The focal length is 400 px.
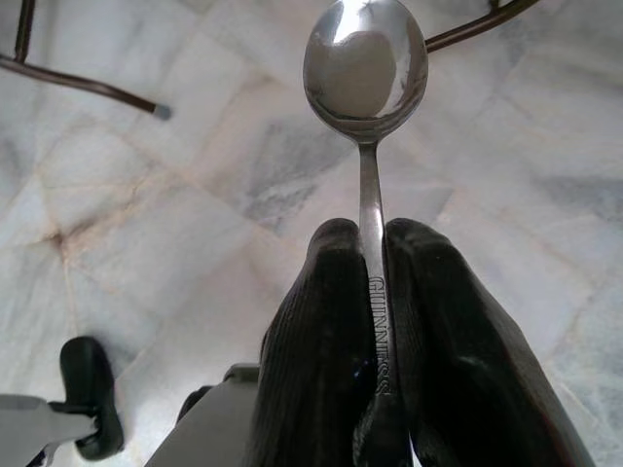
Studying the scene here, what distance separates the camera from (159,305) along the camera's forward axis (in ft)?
2.25

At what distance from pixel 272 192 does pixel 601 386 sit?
63.1cm

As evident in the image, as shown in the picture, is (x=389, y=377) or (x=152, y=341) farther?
(x=152, y=341)

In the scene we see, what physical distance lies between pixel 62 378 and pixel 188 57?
25.11 inches

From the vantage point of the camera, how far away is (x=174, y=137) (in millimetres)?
750

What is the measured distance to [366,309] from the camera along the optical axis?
6.1cm

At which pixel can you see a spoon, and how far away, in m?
(367, 73), 0.116 m

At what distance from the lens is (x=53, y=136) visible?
0.77 m

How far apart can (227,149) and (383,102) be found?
65.7 centimetres

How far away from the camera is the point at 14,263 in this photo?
0.72m

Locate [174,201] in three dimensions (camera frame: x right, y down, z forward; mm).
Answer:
(-252, -50, 723)

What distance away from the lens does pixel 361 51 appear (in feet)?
0.38

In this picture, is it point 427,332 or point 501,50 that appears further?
point 501,50

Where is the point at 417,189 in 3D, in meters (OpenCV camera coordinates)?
(0.191, -0.071, 0.698)

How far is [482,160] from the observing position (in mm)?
703

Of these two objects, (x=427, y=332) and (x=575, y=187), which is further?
(x=575, y=187)

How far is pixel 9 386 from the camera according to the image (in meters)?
0.68

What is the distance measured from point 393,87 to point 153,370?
26.95 inches
